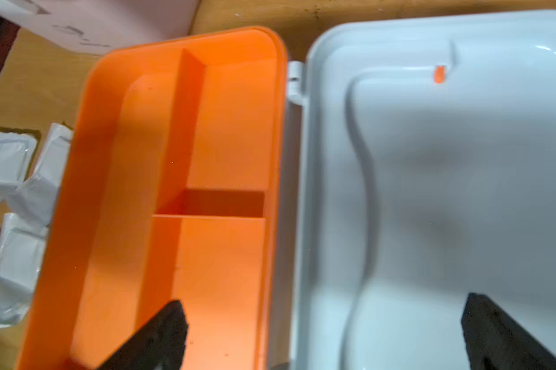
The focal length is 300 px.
**Question:** Is the lid near (489, 178) positioned less than 5 cm from the arm's fingertips? Write 1 for yes and 0 for no.
**Answer:** 0

